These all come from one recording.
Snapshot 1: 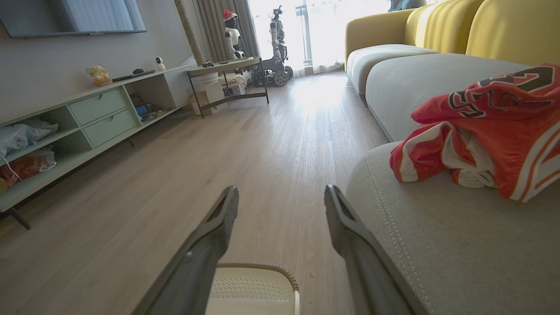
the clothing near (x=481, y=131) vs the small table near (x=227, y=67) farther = small table
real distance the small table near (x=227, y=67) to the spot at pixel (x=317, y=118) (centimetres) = 110
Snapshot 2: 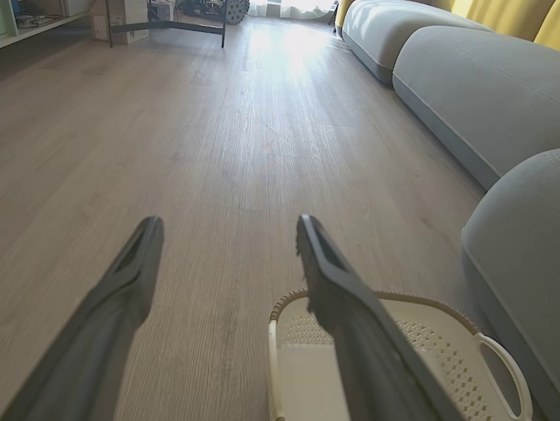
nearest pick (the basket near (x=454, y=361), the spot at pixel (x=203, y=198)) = basket near (x=454, y=361)
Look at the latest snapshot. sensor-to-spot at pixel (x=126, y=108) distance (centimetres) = 127
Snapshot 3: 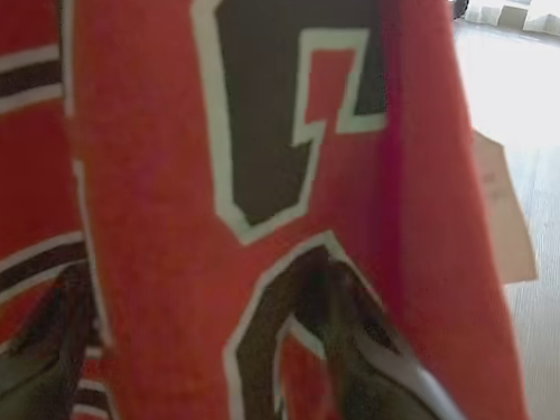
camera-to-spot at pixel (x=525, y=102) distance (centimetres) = 225
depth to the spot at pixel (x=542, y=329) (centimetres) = 103
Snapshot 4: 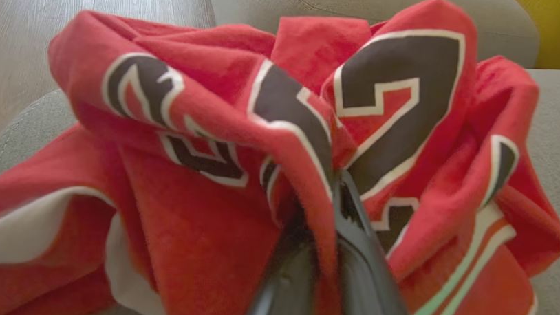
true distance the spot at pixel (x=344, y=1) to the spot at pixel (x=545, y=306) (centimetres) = 41
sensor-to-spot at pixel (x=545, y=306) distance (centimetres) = 20
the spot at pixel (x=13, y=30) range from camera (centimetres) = 83
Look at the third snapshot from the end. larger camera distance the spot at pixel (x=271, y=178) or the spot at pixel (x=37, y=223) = spot at pixel (x=271, y=178)
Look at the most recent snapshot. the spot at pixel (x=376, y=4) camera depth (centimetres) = 46
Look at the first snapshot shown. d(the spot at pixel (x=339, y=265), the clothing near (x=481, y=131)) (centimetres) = 52
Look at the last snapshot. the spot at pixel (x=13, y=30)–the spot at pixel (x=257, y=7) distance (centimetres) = 63
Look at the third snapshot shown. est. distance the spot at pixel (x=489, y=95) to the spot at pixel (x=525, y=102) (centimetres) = 12
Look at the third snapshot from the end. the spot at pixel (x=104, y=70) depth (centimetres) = 160
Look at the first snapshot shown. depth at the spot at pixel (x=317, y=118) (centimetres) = 173
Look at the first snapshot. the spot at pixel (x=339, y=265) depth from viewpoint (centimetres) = 63
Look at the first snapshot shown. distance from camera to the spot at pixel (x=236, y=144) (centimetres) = 156
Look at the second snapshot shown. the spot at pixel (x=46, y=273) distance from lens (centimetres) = 62
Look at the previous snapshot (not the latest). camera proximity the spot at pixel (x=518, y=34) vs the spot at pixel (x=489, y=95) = spot at pixel (x=489, y=95)
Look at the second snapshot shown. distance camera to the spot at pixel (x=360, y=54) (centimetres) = 222
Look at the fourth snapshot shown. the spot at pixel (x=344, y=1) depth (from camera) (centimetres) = 46
